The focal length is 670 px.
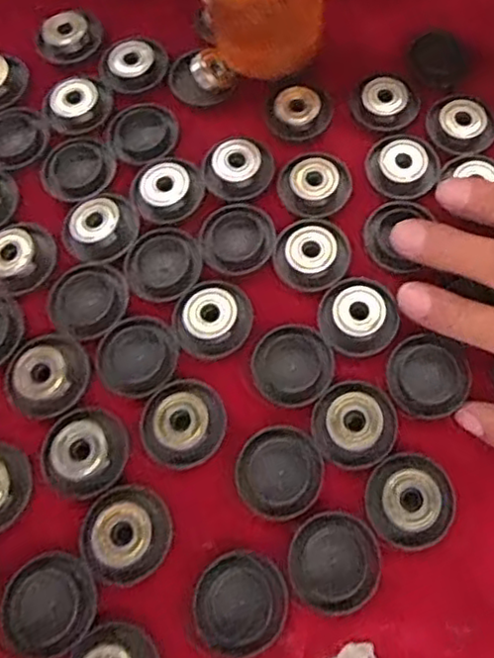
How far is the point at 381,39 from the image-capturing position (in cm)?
31.1

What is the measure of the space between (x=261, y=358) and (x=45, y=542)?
0.341 ft

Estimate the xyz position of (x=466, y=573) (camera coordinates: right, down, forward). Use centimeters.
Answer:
(8.2, 8.8, 25.4)

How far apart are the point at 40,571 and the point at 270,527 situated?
0.279ft

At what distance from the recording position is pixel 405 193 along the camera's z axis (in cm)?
29.2

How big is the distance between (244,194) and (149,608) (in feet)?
0.55

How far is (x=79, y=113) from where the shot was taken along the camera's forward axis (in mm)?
320

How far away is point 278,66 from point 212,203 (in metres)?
0.07

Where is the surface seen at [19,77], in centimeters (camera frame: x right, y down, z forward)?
(-11.5, -12.9, 33.8)

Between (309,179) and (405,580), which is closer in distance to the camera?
(405,580)

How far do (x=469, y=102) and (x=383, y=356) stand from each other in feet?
0.42

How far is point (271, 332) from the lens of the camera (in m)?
0.28

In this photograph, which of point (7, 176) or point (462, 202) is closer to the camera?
point (462, 202)

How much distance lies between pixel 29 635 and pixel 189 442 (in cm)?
8.3

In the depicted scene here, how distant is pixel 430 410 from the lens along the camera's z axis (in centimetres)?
26.4

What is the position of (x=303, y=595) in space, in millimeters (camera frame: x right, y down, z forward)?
(22, 94, 256)

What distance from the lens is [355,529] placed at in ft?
0.85

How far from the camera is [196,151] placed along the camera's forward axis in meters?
0.31

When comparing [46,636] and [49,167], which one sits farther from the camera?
[49,167]

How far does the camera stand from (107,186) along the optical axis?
31.0 cm

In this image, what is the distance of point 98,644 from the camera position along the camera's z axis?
0.847ft
